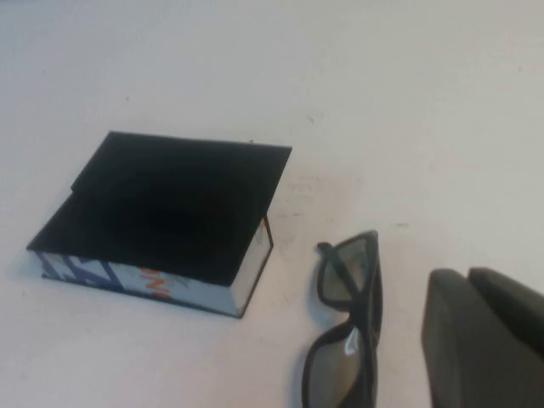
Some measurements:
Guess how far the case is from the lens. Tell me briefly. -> Maybe 0.364 m.
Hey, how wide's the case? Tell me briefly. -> That'd be about 0.161 m.
